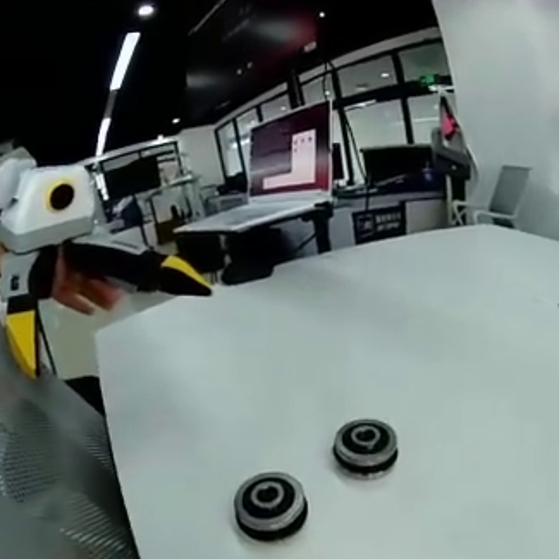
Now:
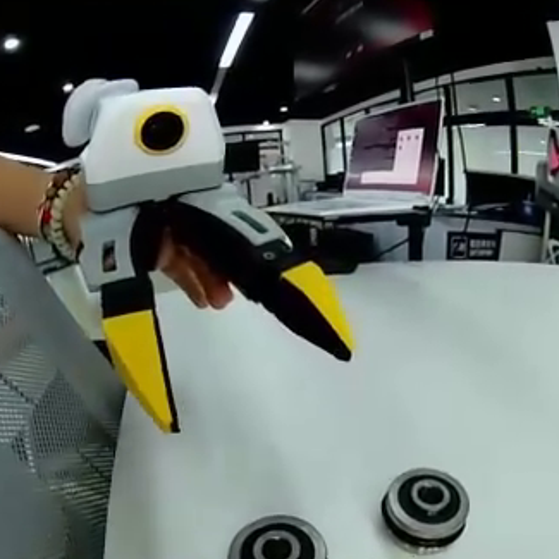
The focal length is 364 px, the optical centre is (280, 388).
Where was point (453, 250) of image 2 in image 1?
[360, 229]
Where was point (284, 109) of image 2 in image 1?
[177, 120]
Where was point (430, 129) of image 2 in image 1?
[322, 128]
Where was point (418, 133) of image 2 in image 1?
[311, 134]
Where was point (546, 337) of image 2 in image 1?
[449, 297]
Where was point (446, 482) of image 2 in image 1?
[376, 425]
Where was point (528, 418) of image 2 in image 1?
[439, 366]
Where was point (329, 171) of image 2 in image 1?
[228, 173]
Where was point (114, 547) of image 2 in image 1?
[140, 534]
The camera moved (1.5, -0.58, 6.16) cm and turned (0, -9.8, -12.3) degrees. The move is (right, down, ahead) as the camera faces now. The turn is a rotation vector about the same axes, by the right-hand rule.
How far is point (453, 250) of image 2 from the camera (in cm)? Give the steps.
Same point in image 1: (360, 229)
Lens distortion: too large to triangulate
Estimated depth: about 174.3 cm
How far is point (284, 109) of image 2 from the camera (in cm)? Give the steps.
Same point in image 1: (177, 120)
Lens distortion: too large to triangulate
Estimated depth: about 369.1 cm
